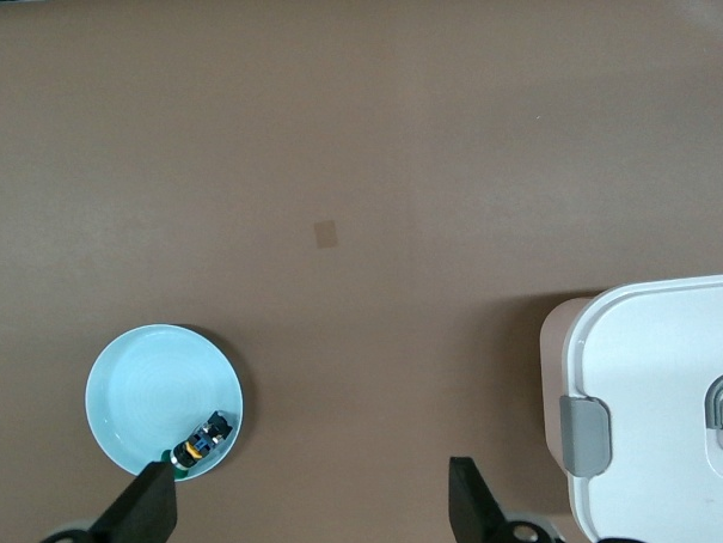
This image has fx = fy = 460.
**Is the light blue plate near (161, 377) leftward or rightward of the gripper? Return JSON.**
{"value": "left"}

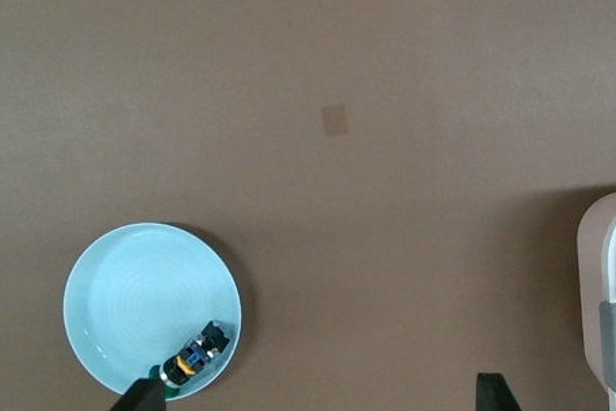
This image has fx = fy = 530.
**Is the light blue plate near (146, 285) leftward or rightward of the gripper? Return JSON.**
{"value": "left"}

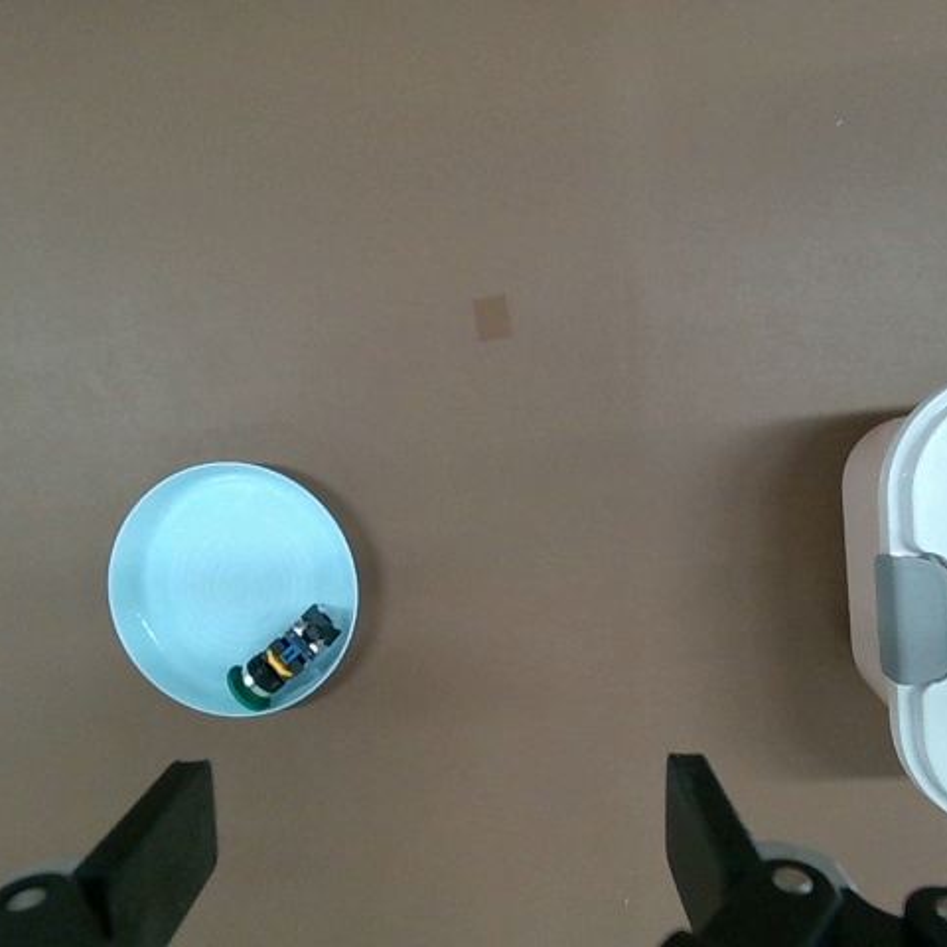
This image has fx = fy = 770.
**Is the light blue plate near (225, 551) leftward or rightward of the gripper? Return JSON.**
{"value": "left"}

